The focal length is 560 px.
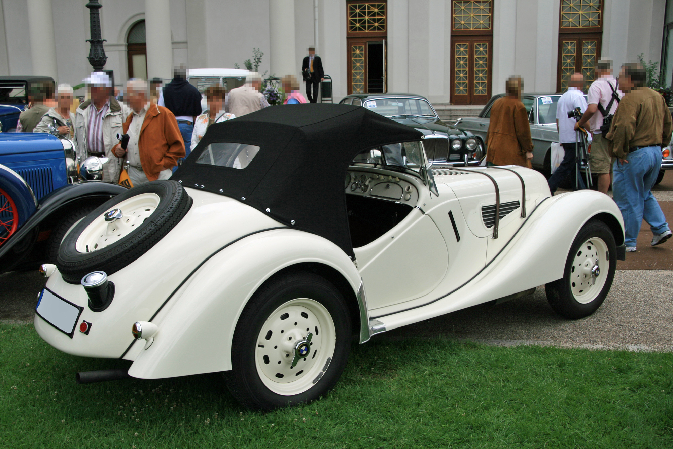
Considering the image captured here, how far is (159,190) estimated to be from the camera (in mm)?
3164

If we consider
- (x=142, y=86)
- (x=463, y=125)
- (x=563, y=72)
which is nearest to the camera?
(x=142, y=86)

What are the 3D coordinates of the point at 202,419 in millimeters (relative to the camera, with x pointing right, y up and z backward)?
(-686, -994, -2848)

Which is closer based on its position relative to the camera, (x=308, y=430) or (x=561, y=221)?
(x=308, y=430)

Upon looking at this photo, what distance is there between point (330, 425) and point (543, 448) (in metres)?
1.02

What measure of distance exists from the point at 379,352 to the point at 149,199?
174 cm

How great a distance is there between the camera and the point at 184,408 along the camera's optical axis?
2.95 m

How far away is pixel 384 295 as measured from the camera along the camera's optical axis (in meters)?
3.43

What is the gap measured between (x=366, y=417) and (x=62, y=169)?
3.89 m

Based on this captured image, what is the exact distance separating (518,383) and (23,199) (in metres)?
4.19

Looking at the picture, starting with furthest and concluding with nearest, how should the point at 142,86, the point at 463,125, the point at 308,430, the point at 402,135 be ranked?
1. the point at 463,125
2. the point at 142,86
3. the point at 402,135
4. the point at 308,430

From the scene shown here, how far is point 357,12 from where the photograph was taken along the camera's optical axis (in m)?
21.0

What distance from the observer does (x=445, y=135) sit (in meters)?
9.44

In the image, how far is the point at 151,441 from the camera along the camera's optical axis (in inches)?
104

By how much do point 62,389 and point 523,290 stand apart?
9.76ft

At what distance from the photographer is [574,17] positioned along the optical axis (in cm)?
2086

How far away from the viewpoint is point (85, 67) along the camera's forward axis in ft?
74.9

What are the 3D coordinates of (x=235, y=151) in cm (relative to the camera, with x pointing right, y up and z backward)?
(-60, 43, -334)

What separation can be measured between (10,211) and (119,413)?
269 cm

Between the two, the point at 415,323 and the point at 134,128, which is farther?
the point at 134,128

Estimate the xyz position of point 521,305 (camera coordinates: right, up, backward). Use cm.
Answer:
(155, -68, -470)

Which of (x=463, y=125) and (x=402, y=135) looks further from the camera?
(x=463, y=125)

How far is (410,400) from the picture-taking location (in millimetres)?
3053
